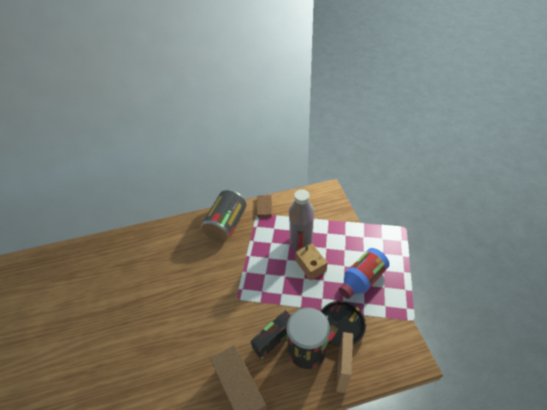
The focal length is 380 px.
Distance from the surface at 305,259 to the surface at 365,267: 12.9 cm
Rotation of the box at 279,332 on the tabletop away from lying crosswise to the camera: 42°
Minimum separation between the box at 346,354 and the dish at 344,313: 0.8 cm
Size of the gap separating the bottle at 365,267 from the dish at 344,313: 0.6 cm
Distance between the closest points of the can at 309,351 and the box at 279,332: 1.0 cm
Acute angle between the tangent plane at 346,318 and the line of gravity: 90°
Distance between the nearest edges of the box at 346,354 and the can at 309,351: 2.3 cm
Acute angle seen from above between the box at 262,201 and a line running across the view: 89°
